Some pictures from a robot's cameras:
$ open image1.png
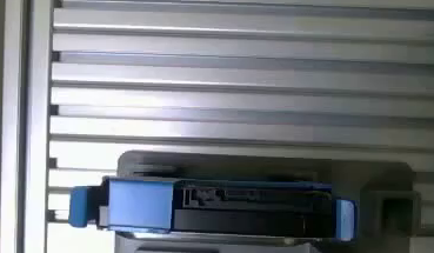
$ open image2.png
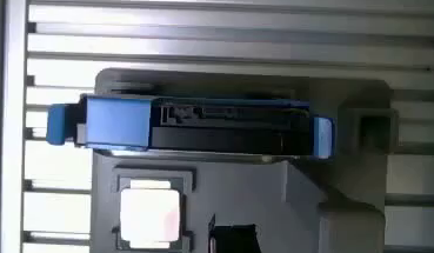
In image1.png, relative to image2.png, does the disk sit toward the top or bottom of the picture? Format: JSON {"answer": "bottom"}
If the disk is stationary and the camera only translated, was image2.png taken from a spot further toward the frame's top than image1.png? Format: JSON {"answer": "no"}
